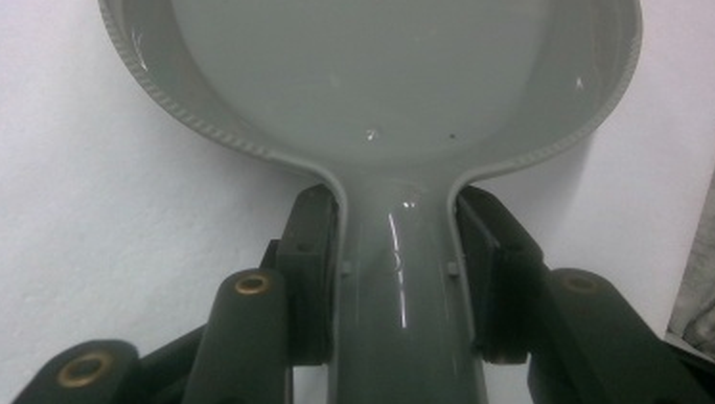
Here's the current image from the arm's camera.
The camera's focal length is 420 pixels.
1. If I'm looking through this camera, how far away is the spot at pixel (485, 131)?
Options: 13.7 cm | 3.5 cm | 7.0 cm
13.7 cm
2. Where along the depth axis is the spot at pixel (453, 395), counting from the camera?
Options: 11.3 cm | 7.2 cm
7.2 cm
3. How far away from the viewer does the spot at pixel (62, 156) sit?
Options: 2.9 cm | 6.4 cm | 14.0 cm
14.0 cm
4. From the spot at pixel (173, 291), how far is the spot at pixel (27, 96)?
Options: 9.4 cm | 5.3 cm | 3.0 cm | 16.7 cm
9.4 cm
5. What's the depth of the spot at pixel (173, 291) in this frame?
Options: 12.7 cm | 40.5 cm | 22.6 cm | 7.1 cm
12.7 cm
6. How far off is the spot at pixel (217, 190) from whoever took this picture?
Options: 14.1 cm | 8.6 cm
14.1 cm
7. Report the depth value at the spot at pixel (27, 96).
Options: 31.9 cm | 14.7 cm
14.7 cm
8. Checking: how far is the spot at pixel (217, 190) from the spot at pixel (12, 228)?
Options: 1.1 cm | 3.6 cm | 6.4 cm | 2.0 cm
6.4 cm
